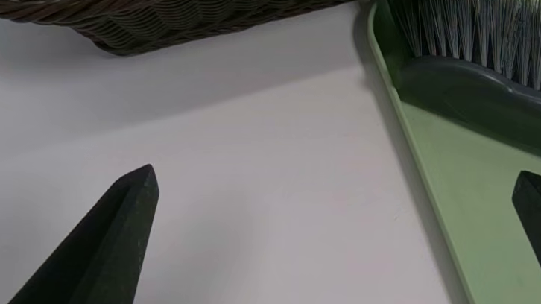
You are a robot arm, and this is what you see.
Can you tell me whether the spot at <69, 89> or the spot at <323, 250> is closer to the camera? the spot at <323, 250>
What distance separates the spot at <77, 133> from the camera? In cm, please. ~31.1 centimetres
Depth reading at the spot at <505, 151>? In cm, please. ~29.5 centimetres
